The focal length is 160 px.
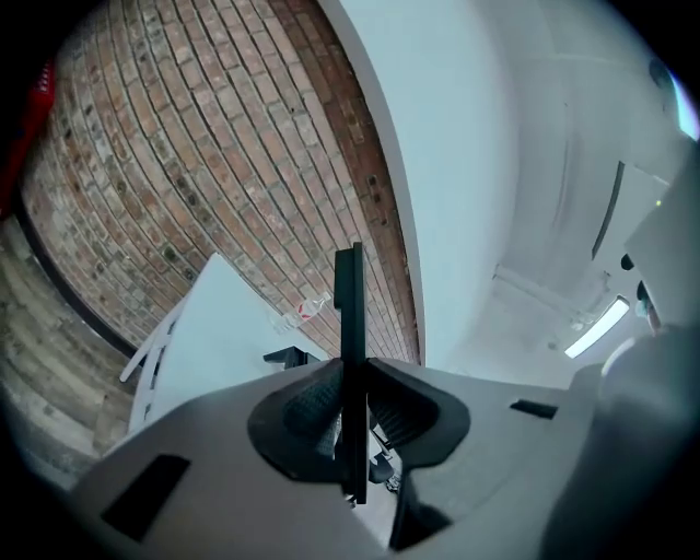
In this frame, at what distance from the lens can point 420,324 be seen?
126.5 centimetres

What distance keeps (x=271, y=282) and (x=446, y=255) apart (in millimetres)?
933

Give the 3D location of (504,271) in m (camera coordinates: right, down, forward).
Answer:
(1.946, -0.095, 1.657)

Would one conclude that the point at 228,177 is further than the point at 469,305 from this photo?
No

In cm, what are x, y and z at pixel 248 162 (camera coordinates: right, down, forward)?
(-31.2, -35.6, 39.4)

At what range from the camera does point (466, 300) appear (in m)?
1.499

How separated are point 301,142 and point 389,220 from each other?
19.65 inches

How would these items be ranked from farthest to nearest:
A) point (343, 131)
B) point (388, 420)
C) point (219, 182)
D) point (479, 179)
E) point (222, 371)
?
point (479, 179) → point (343, 131) → point (219, 182) → point (222, 371) → point (388, 420)

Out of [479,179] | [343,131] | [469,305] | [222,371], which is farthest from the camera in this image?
[469,305]

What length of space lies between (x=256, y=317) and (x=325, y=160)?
579mm

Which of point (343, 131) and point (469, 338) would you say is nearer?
point (343, 131)

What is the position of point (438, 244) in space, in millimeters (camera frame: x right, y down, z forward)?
(455, -183, 803)

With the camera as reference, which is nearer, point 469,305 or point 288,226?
point 288,226

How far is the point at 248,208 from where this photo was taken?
45.8 centimetres

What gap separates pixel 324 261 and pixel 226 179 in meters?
0.460

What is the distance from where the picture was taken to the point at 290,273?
2.083ft

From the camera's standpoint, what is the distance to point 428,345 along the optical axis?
4.882 ft

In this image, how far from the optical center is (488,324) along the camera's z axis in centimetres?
262.6

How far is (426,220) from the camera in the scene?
0.675 m

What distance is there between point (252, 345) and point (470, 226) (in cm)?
127.0

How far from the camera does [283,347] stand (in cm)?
52.6

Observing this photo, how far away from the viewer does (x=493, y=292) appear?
87.04 inches

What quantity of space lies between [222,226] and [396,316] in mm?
1148
